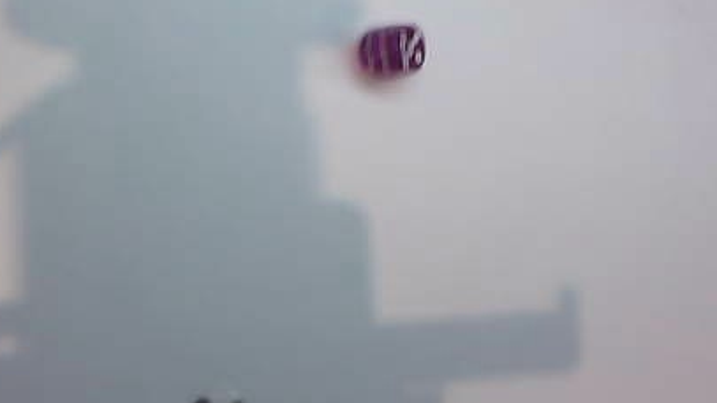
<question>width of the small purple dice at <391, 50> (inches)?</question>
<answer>0.7 in</answer>
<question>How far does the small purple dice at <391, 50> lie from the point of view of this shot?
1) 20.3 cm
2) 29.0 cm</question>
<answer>1</answer>
